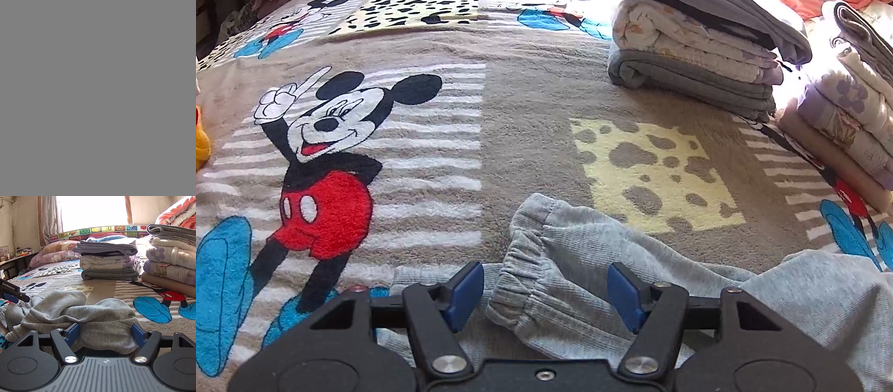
**Can you tell how far the cluttered desk at x=11, y=257 is from the camera? Answer in mm. Number only.**
1591

**How far from the camera would you say the sweatpants at x=104, y=316 is? Answer in mm. Number only.**
140

**Compared with the orange-and-white quilt at x=189, y=210, is the spot at x=99, y=197 closer to the camera?**
No.

**How far off is the spot at x=144, y=319 from whoever took this picture? Answer in mm. Number only.**
224

**What's the camera depth reading for the spot at x=173, y=212? Answer in mm. Number only.**
553

**Say the depth of the spot at x=43, y=262. Answer in mm. Number only.**
1359

**How much distance separates the camera from the spot at x=16, y=262? Answer in mm. Number only.**
1926

**the depth at the spot at x=174, y=287? Answer in mm. Number only.**
317

